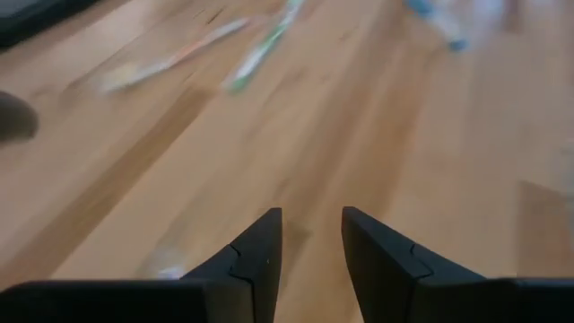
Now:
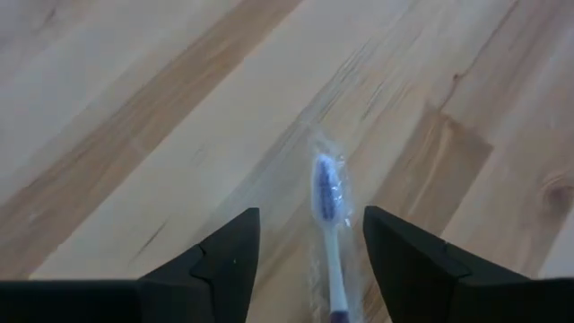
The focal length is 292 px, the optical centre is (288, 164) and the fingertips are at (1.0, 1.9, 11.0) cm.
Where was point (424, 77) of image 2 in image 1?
[258, 187]
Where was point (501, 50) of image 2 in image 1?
[312, 159]
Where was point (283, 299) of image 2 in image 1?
out of view
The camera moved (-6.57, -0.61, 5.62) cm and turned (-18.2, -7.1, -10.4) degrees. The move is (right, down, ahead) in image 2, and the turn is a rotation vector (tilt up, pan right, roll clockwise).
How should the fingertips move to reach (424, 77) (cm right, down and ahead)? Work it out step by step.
Match in image 1: (258, 187)
Lens distortion: small
Without the rotation = (258, 187) rotated by (18.2, 7.1, 10.4) degrees = (299, 91)
Disparity in x = 299 - 424 = -125 px
Pixels from centre = 299 - 288 = 11 px
Depth = (focal length * move right - pixels from centre * move ahead) / disparity = (292 * (-6.57) - 11 * 5.62) / (-125) = (-1918.44 - 61.82) / (-125) = -1980.26 / (-125) = 15.8 cm
Right of the camera = (x - centre x) * depth / focal length = (424 - 288) * 15.8 / 292 = 7.4 cm
Down from the camera = (y - centre y) * depth / focal length = (77 - 164) * 15.8 / 292 = -4.7 cm
From the fingertips = (right, down, depth) - fingertips = (7.4, -4.7, 15.8) - (1.0, 1.9, 11.0) = (6.4, -6.6, 4.8) cm
Would closing now pinch that exact spot? no
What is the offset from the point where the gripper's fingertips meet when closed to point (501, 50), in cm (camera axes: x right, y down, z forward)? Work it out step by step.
Match in image 1: (312, 159)
Lens distortion: small
Without the rotation = (312, 159) rotated by (18.2, 7.1, 10.4) degrees = (361, 70)
Disparity in x = 361 - 501 = -140 px
Pixels from centre = 361 - 288 = 73 px
Depth = (focal length * move right - pixels from centre * move ahead) / disparity = (292 * (-6.57) - 73 * 5.62) / (-140) = (-1918.44 - 410.26) / (-140) = -2328.7 / (-140) = 16.6 cm
Right of the camera ≈ 12.3 cm
Down from the camera ≈ -6.6 cm
From the fingertips = (right, down, depth) - fingertips = (12.3, -6.6, 16.6) - (1.0, 1.9, 11.0) = (11.3, -8.5, 5.6) cm
Would closing now pinch that exact spot? no
